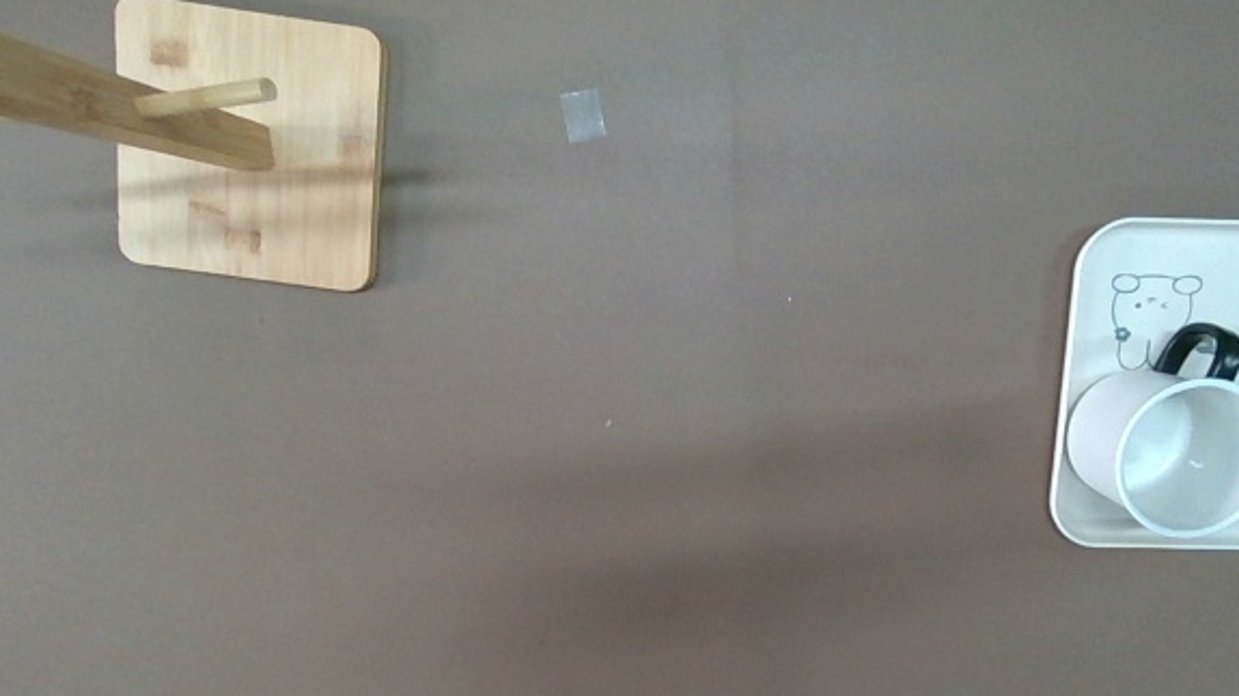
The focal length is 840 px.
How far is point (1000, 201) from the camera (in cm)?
53.1
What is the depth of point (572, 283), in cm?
54.2
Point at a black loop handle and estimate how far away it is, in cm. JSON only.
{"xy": [1194, 335], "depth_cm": 52.3}
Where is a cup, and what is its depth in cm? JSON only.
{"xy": [1179, 449], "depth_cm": 56.1}
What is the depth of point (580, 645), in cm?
59.4
